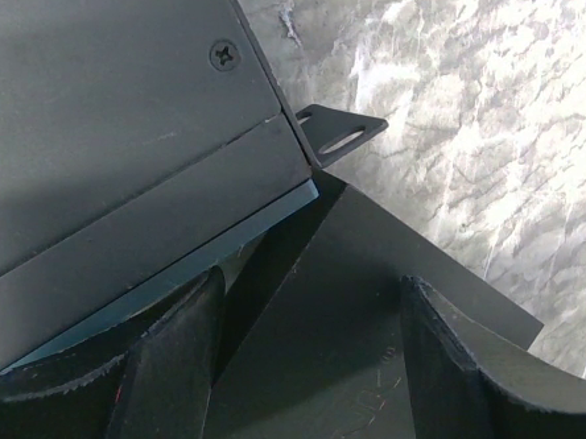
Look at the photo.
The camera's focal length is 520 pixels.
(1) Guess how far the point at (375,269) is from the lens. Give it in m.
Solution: 0.145 metres
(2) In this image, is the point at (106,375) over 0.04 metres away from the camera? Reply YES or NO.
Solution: YES
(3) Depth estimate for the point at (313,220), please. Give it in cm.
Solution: 13.8 centimetres
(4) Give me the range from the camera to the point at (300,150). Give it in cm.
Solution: 10.7 centimetres
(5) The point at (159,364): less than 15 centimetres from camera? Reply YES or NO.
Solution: YES
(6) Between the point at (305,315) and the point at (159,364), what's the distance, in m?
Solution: 0.051 metres
